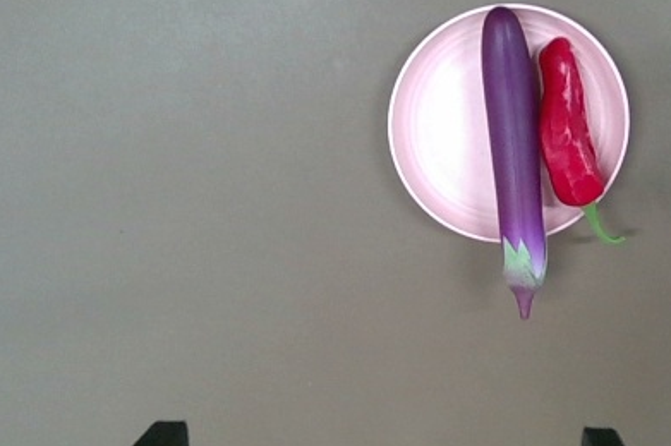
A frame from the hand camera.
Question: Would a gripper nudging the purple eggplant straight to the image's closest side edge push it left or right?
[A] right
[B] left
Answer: A

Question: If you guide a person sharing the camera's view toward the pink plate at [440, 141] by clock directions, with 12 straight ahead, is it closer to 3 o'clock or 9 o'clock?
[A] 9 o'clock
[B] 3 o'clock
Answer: B

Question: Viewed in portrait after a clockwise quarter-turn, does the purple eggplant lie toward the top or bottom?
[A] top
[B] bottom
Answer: B

